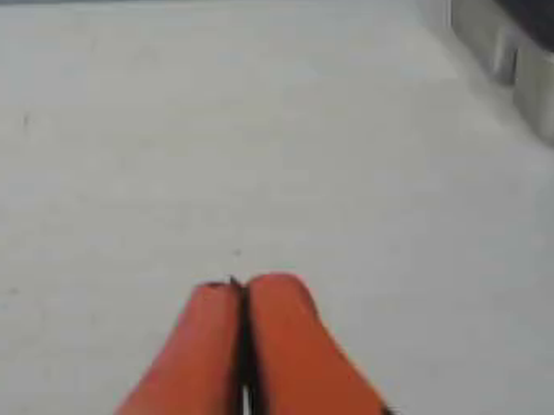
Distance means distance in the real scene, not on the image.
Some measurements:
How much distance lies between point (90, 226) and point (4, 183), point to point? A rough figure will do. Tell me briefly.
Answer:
Just about 68 millimeters.
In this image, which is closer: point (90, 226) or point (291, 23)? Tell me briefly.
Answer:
Point (90, 226) is nearer.
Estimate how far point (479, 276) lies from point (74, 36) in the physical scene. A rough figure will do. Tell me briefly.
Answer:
I'd say 369 millimeters.
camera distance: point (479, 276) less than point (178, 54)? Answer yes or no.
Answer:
yes
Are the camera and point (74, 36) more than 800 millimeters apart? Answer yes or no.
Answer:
no
